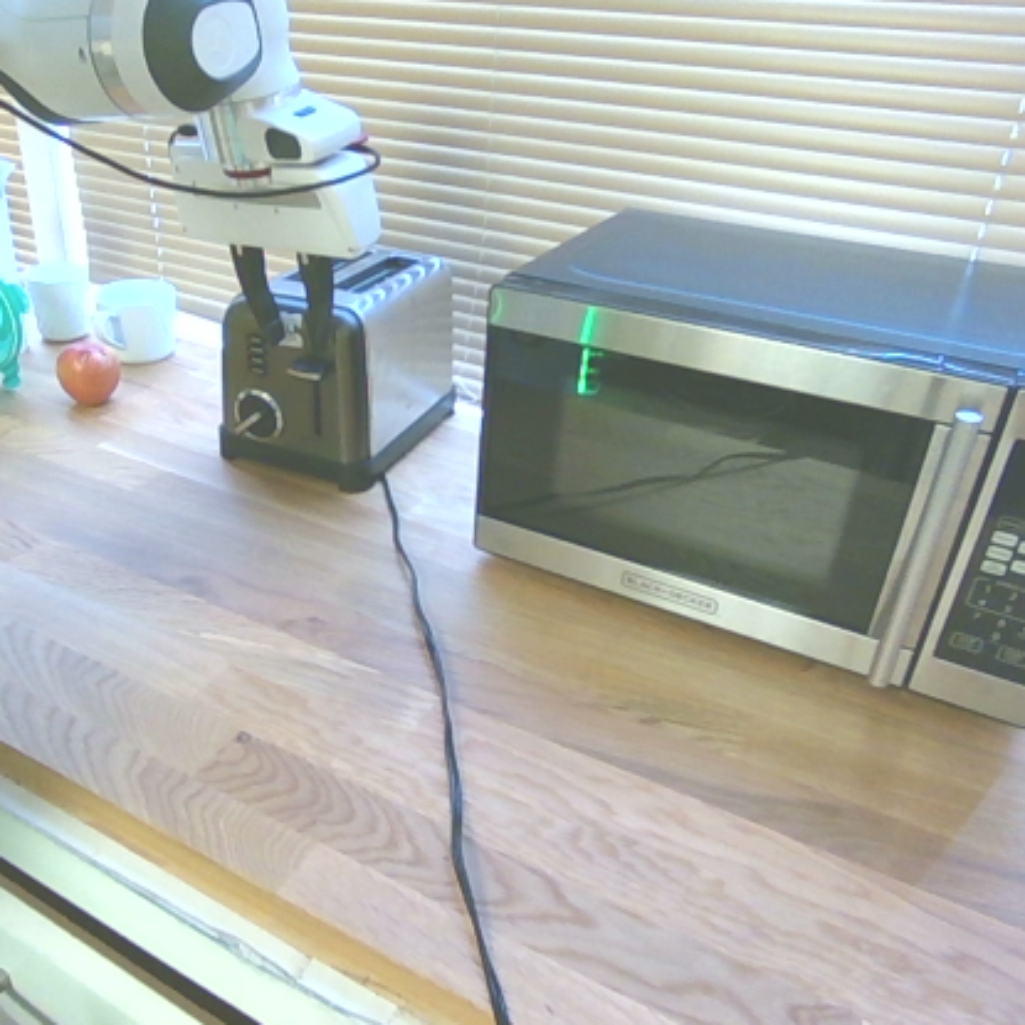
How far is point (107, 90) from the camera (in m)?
0.655
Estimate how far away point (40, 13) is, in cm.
65.2
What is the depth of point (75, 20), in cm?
63.8
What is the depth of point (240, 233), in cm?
82.5
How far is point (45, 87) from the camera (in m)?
0.676
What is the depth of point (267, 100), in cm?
72.4
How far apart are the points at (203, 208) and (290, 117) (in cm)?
14.5
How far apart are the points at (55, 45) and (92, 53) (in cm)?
3.3
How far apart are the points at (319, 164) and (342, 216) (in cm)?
4.1
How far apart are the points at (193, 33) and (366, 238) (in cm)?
19.5
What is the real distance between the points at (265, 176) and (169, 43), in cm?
15.6
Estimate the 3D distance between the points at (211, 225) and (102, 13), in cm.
23.1
